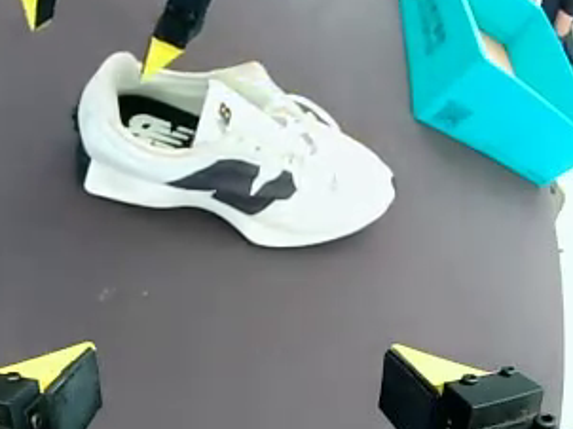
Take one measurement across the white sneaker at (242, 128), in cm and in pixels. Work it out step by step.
Actual size ≈ 12.6 cm
Endpoints: (217, 214), (261, 67)
Size in the image = √((261 - 217)² + (214 - 67)²) = 153 px
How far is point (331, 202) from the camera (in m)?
0.334
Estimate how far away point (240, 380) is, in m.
0.308
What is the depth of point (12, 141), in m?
0.325
